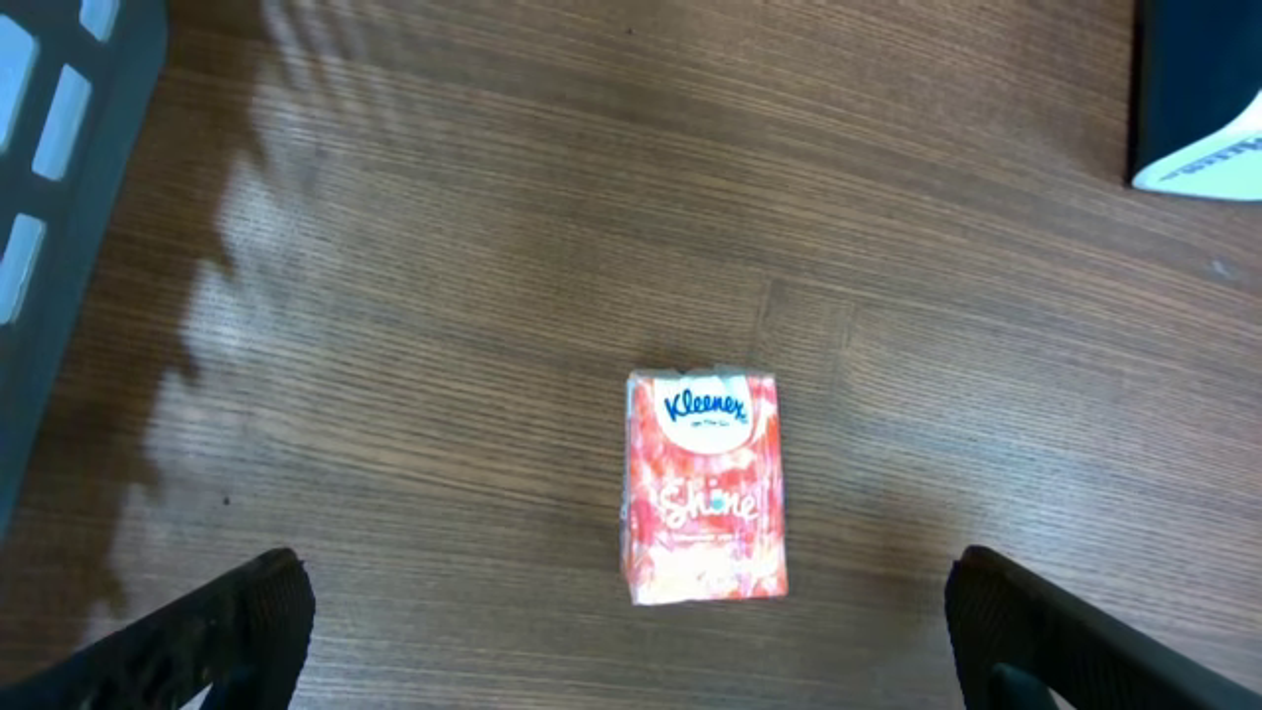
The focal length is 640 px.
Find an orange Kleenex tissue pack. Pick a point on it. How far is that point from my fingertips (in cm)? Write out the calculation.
Where the fingertips would meet: at (625, 583), depth ≈ 9.5 cm
Orange Kleenex tissue pack: at (702, 496), depth ≈ 20.6 cm
Forward = object depth − fingertip depth = 20.6 − 9.5 = 11.1 cm
Right of the fingertips ≈ 2.4 cm
Down from the fingertips ≈ 1.1 cm
Straight-line distance = √(forward² + right² + down²) = √(11.1² + 2.4² + 1.1²) = 11.4 cm
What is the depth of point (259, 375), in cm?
21.1
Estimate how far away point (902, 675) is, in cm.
25.6
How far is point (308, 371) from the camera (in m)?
0.214
